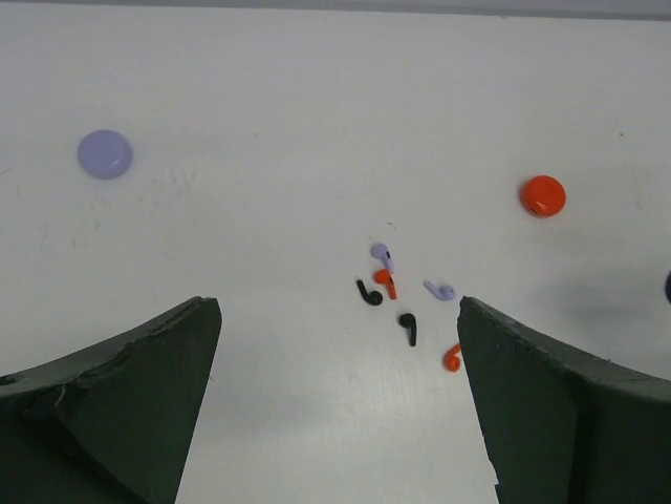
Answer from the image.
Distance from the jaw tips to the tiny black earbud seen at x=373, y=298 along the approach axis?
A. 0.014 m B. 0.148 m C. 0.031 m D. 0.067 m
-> B
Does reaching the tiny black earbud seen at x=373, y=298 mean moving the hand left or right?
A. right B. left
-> A
